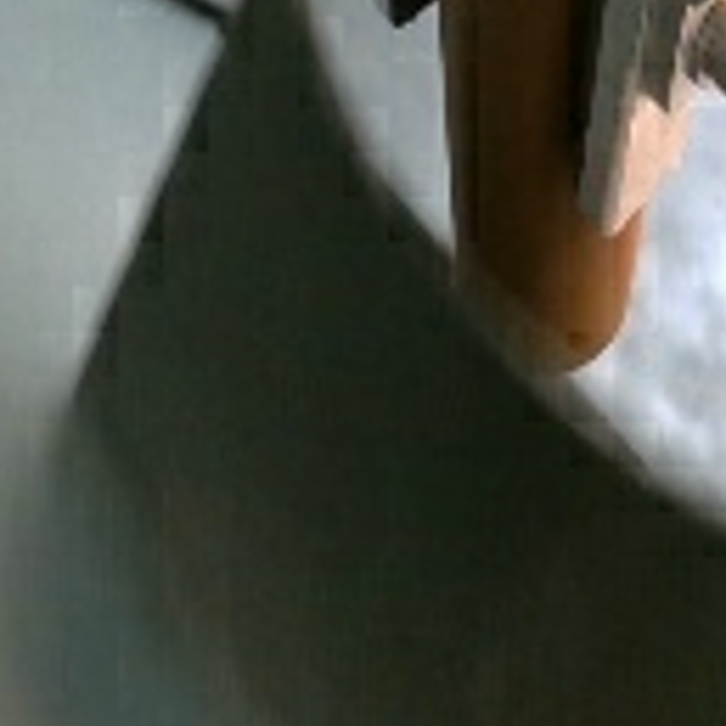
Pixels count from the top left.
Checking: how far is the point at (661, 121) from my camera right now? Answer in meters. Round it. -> ~0.12 meters
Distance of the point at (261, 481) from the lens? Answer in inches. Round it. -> ~6 inches
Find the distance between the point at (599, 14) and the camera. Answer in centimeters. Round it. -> ~11 centimeters
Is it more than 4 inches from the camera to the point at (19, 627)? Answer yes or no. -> yes
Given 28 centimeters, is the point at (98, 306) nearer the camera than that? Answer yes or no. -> yes
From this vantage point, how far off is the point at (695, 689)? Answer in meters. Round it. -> ~0.10 meters
